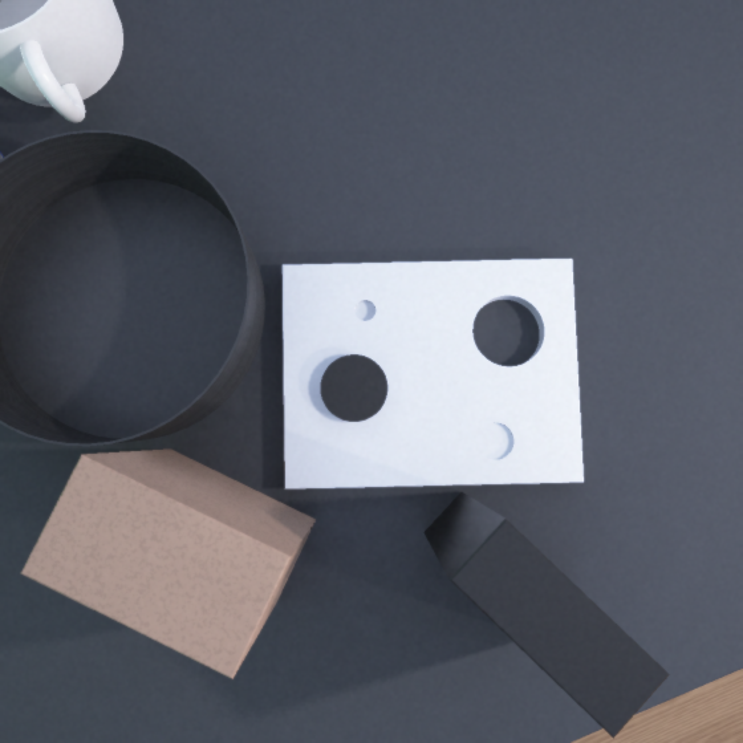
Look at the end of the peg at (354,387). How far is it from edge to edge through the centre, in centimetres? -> 3.9
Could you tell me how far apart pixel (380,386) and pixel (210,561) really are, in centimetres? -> 14.9
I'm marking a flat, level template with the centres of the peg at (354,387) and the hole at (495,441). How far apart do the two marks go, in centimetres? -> 8.6
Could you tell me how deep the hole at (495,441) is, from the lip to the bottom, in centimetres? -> 0.3
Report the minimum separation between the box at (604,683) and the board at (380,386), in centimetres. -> 0.5
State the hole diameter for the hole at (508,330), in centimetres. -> 4.2
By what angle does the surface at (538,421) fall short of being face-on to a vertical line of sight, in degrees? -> 0
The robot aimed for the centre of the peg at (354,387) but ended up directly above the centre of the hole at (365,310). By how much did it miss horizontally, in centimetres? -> 4.6
